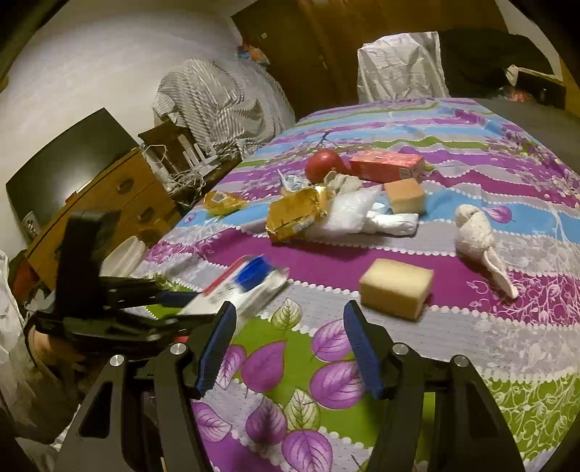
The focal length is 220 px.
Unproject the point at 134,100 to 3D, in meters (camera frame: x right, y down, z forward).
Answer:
(-1.120, -1.062, 1.035)

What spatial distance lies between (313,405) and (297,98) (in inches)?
109.72

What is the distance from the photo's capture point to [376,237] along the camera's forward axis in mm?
233

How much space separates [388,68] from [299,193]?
145.0 cm

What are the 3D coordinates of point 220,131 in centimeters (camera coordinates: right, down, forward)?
(-46.7, -78.6, 130.1)

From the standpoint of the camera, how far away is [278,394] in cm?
13.7

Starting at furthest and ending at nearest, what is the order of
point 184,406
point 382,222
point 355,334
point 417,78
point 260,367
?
point 417,78 → point 382,222 → point 260,367 → point 355,334 → point 184,406

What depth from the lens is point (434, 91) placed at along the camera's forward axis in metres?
0.921

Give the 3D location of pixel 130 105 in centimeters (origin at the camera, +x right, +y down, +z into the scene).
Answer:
(-113.0, -100.9, 102.1)

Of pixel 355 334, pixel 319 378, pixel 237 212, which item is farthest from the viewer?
pixel 237 212

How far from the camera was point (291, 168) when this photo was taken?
1.616ft

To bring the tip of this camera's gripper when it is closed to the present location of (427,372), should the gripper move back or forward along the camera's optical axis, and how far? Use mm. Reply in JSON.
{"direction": "back", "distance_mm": 69}

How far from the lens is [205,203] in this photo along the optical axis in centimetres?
43.8

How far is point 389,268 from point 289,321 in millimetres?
95

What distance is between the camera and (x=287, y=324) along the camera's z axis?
0.607 feet

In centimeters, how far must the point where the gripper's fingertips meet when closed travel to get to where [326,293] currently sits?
7.6

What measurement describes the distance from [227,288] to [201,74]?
5.444ft

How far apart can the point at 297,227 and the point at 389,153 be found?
9.11 inches

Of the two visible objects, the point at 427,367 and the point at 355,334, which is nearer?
the point at 427,367

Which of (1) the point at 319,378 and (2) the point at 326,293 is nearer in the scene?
(1) the point at 319,378

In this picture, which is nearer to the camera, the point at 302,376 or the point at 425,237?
the point at 302,376

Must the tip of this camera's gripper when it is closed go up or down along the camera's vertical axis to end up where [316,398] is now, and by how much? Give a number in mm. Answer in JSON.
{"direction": "down", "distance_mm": 64}

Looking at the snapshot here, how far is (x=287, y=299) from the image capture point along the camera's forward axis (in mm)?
208

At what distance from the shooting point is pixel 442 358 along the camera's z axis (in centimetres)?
11.0

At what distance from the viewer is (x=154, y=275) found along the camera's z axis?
30.7 centimetres

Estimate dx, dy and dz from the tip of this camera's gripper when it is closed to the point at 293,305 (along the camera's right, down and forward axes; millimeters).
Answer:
(2, 15, 70)

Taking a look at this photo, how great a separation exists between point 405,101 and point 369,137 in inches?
22.02
